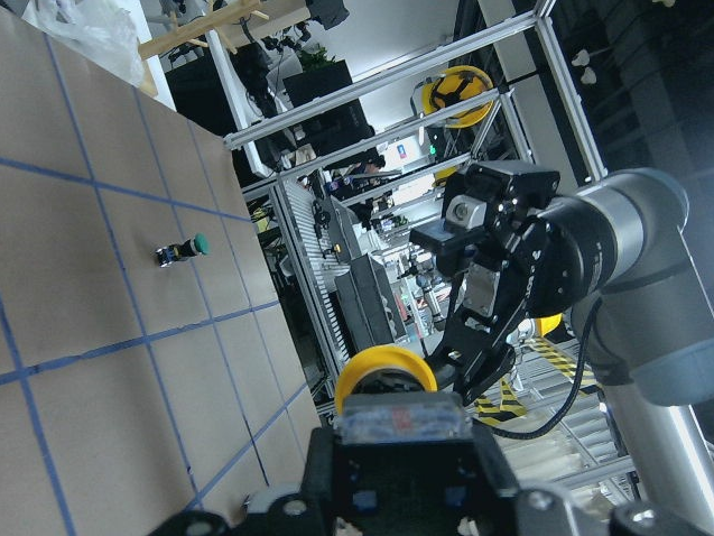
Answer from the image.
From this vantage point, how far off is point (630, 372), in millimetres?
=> 447 millimetres from the camera.
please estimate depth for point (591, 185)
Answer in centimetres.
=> 39.4 centimetres, roughly.
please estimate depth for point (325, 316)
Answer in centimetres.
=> I'd estimate 211.0 centimetres.
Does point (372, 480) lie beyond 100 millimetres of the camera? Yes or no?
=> Yes
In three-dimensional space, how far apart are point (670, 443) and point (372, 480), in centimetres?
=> approx 51.6 centimetres
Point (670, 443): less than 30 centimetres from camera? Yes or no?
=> No
